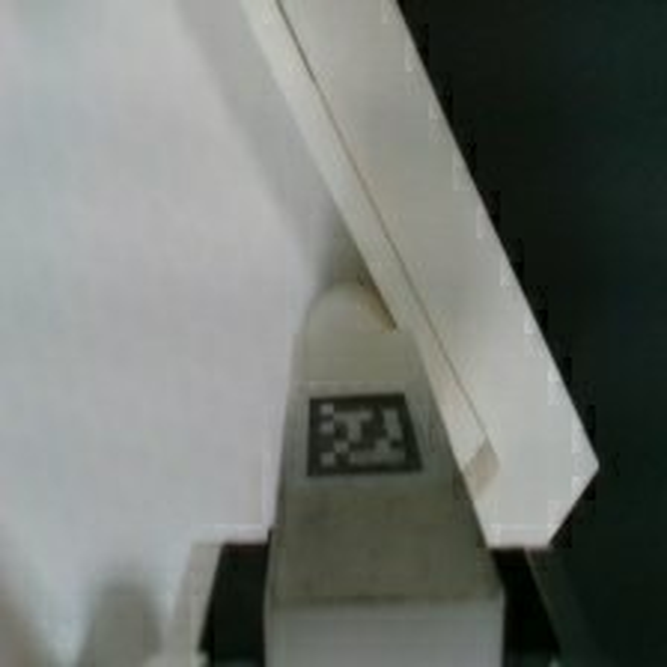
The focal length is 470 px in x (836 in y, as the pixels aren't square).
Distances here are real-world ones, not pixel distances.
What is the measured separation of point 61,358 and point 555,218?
0.154m

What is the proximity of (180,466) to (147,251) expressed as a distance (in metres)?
0.040

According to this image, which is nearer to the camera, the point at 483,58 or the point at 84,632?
the point at 483,58

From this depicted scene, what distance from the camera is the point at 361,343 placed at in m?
0.101

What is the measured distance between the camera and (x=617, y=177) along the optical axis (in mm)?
142

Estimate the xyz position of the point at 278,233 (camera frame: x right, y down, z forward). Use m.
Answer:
(-0.018, -0.016, 0.141)

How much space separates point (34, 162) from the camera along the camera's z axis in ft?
0.448

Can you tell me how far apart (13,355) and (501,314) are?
14.4 centimetres

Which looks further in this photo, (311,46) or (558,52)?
(558,52)

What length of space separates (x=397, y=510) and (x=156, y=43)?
0.107 meters

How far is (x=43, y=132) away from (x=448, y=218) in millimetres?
115

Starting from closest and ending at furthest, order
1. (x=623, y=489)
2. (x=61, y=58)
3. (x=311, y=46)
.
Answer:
(x=311, y=46)
(x=61, y=58)
(x=623, y=489)

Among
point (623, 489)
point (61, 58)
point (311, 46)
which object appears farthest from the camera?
point (623, 489)

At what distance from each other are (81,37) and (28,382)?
6.2cm

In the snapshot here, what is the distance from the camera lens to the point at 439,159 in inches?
4.43

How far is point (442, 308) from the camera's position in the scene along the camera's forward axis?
0.119 m

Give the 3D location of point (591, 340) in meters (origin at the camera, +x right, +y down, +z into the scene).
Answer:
(0.080, 0.002, 0.150)

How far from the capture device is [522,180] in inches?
5.58

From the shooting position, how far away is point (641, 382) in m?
0.153

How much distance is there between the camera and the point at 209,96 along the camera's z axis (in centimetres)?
13.4

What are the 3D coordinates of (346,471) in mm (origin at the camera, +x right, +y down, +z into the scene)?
(1, 12, 72)

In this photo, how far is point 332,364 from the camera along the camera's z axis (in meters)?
0.094

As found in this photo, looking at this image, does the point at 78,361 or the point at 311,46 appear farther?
the point at 78,361
